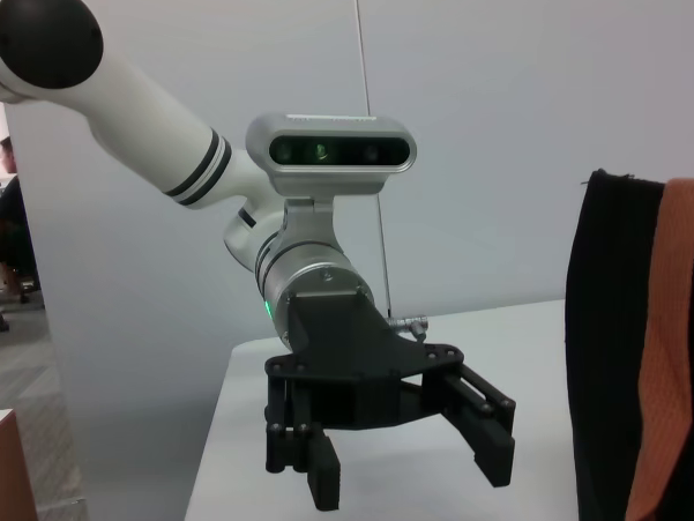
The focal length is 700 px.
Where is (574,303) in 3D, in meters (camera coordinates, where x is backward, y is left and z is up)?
(-0.300, -0.098, -0.018)

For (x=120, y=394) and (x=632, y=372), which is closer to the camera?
(x=632, y=372)

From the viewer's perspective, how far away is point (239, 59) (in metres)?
0.761

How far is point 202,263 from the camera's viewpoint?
0.823 metres

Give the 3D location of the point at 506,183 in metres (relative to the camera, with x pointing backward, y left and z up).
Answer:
(-0.810, -0.185, 0.090)

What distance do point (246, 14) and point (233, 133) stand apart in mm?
126

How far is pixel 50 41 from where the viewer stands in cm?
42.5

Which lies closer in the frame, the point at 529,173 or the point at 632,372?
the point at 632,372

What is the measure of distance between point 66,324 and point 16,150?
0.672ft

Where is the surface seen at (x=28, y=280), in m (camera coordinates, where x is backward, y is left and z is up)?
(-3.876, 1.739, -0.107)

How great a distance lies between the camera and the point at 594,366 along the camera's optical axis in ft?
0.968

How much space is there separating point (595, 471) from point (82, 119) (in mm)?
661

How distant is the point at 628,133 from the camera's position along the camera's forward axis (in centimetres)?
80.2

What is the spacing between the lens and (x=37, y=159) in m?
0.786

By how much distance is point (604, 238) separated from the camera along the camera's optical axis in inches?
11.03

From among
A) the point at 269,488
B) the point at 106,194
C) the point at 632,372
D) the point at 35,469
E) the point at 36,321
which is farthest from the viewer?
the point at 36,321

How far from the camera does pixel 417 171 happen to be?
79.9 centimetres

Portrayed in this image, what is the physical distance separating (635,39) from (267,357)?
0.542 meters

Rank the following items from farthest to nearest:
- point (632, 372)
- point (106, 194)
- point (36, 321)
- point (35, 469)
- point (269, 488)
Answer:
point (36, 321), point (35, 469), point (106, 194), point (269, 488), point (632, 372)

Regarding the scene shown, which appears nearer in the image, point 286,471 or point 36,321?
point 286,471

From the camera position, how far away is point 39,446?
2.262 meters

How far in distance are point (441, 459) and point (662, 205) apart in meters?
0.324

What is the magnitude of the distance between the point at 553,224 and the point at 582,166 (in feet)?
0.242
